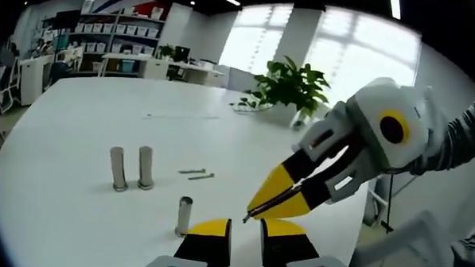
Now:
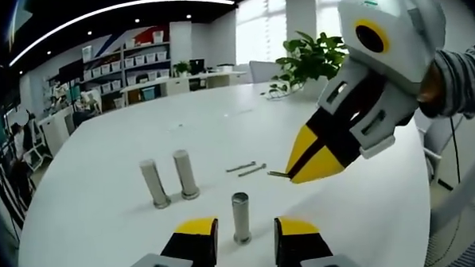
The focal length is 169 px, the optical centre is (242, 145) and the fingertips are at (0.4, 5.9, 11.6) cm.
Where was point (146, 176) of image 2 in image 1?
[113, 160]
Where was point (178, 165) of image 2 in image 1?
[141, 157]
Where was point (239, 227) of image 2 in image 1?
[180, 223]
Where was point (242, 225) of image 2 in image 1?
[184, 222]
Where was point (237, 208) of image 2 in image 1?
[183, 209]
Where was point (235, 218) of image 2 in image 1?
[179, 215]
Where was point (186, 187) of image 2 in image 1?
[144, 178]
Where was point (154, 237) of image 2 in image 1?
[109, 220]
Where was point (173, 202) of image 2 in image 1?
[129, 188]
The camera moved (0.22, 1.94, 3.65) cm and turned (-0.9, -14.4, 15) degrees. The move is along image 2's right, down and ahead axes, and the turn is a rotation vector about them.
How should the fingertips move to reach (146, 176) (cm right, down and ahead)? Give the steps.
Same point in image 1: (113, 160)
Lens distortion: too large to triangulate
Depth by eye ≈ 16.9 cm
Right of the camera ≈ -11.0 cm
Down from the camera ≈ 3.5 cm
Offset = (right, down, depth) − fingertips = (-11.0, 3.5, 16.9) − (0.4, 5.9, 11.6) = (-11.4, -2.4, 5.3) cm
Would closing now pinch that exact spot? no
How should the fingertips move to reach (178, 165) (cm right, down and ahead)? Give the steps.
Same point in image 1: (141, 157)
Lens distortion: too large to triangulate
Depth by eye ≈ 18.8 cm
Right of the camera ≈ -7.5 cm
Down from the camera ≈ 2.4 cm
Offset = (right, down, depth) − fingertips = (-7.5, 2.4, 18.8) − (0.4, 5.9, 11.6) = (-7.9, -3.5, 7.2) cm
Would closing now pinch that exact spot? no
